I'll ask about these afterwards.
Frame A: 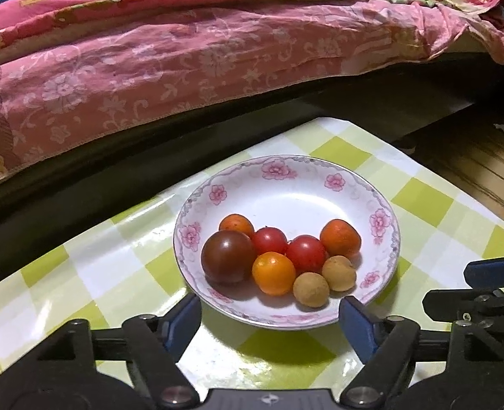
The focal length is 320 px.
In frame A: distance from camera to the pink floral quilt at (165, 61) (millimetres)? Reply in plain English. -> Its depth is about 287 millimetres.
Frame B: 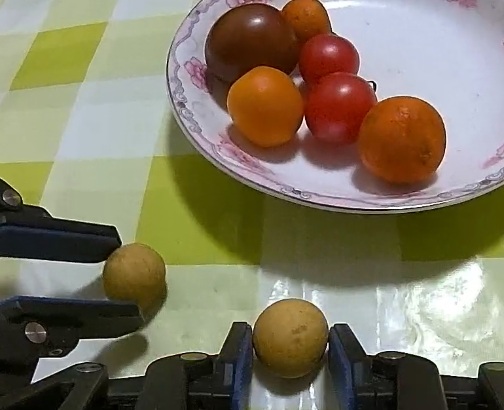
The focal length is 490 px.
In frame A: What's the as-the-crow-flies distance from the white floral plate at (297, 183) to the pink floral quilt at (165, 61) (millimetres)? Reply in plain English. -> Roughly 183 millimetres.
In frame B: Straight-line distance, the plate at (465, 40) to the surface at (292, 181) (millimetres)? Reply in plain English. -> The distance is about 128 millimetres.
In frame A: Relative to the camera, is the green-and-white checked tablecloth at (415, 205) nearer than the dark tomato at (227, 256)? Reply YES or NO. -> NO
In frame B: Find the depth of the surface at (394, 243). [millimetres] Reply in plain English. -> 186 millimetres, roughly.
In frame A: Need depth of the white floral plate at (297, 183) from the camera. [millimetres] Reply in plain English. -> Around 311 millimetres.
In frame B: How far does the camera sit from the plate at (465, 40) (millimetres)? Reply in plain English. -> Looks like 227 millimetres.
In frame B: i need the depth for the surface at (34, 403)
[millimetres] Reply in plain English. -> Depth: 78 millimetres.
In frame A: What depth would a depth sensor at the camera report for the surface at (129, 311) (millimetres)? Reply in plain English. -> Approximately 231 millimetres.
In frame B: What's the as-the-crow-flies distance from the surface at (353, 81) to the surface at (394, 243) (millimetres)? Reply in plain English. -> That's roughly 67 millimetres.
